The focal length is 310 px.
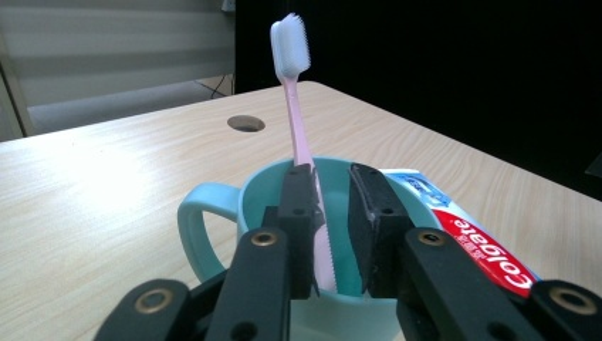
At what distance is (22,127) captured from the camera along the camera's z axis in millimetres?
1089

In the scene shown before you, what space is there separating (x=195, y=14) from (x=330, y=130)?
1.28 m

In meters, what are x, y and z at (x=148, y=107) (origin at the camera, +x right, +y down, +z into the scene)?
(-0.805, -0.335, 1.614)

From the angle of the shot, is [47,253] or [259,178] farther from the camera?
[47,253]

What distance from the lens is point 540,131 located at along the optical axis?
0.73 m

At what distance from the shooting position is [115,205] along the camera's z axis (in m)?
0.24

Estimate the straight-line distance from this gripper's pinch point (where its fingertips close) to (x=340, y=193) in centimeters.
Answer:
5.8

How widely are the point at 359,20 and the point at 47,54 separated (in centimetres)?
107.3

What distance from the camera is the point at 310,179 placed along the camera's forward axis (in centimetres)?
9.5

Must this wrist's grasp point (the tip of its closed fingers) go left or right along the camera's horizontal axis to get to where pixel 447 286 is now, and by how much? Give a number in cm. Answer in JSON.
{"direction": "right", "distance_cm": 1.7}

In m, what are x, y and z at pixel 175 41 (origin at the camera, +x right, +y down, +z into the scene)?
(-0.570, -0.584, 1.388)

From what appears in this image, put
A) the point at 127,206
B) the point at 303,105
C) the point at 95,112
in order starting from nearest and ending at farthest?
the point at 127,206
the point at 303,105
the point at 95,112

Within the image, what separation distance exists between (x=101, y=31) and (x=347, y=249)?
136.2 centimetres

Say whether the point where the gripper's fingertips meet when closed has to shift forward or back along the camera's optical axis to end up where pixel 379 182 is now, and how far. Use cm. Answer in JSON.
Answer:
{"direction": "back", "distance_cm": 2.2}

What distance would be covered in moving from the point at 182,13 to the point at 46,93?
625 mm

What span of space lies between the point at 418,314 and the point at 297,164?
8.5 cm

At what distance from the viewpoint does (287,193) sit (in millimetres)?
86

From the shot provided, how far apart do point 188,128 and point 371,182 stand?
0.32m

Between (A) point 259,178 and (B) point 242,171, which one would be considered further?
(B) point 242,171

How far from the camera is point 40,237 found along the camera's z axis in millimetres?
207

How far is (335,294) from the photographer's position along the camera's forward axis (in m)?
0.08

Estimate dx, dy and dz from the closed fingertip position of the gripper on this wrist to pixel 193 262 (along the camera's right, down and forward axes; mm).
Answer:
(-65, 40, 45)

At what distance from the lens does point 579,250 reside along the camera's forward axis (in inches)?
11.90

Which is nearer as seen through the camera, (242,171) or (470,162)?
(242,171)

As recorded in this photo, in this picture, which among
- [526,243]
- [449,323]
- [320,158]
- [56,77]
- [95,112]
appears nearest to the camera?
[449,323]

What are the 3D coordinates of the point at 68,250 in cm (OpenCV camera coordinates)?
(-15.4, 5.3, 20.3)

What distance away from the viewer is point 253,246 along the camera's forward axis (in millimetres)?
68
